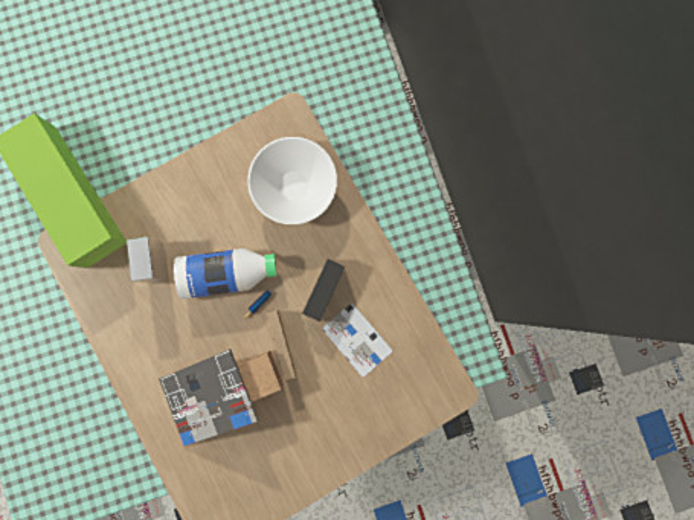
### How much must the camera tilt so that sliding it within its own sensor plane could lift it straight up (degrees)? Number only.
86

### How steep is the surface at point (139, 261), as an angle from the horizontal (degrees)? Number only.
0

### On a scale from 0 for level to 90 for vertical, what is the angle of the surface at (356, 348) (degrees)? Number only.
0

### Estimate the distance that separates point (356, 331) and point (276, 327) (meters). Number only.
0.112

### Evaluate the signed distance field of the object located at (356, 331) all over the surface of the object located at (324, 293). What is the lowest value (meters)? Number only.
0.009

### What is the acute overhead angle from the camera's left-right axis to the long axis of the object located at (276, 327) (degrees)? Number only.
74

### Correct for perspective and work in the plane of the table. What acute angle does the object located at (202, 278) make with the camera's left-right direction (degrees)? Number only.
8

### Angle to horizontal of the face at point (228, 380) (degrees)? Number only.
32

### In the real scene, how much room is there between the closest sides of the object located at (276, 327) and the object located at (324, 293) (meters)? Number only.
0.031

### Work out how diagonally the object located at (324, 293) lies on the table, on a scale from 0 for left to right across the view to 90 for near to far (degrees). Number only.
65

